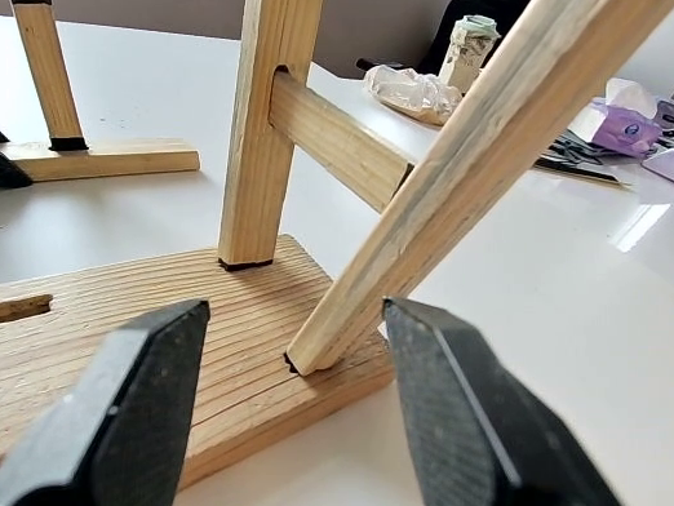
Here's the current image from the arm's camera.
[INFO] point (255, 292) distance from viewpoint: 23.7 centimetres
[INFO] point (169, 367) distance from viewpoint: 7.5 centimetres
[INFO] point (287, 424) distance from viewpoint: 18.4 centimetres
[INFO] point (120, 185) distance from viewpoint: 32.8 centimetres
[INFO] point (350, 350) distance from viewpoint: 19.7 centimetres
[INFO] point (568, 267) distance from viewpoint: 41.3 centimetres
